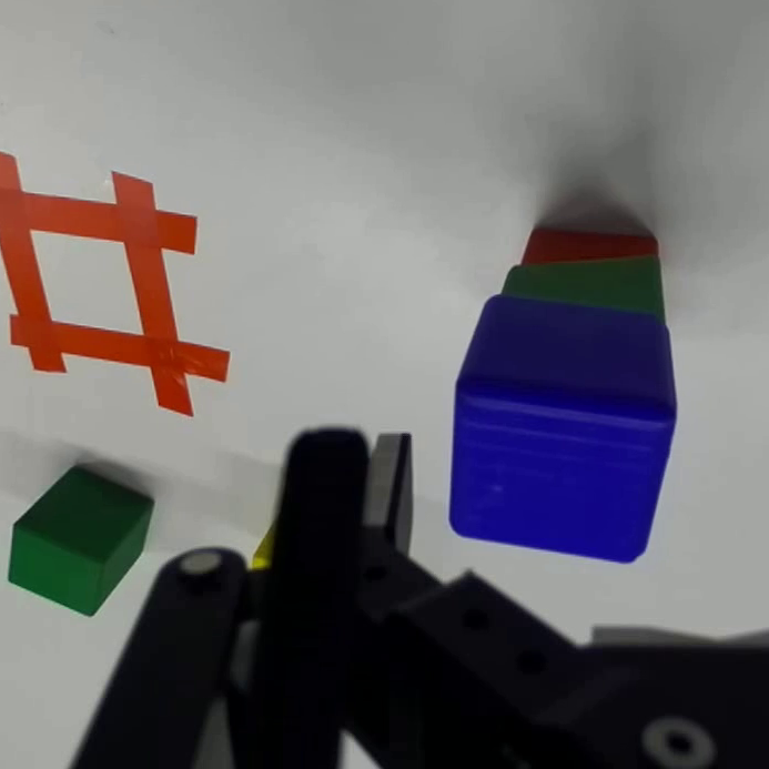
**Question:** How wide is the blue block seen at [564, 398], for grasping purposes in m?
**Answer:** 0.049 m.

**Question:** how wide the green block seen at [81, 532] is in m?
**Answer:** 0.061 m.

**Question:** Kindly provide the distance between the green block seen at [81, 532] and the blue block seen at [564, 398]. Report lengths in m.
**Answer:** 0.330 m.

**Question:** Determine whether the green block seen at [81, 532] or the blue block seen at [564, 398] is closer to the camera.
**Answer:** The blue block.

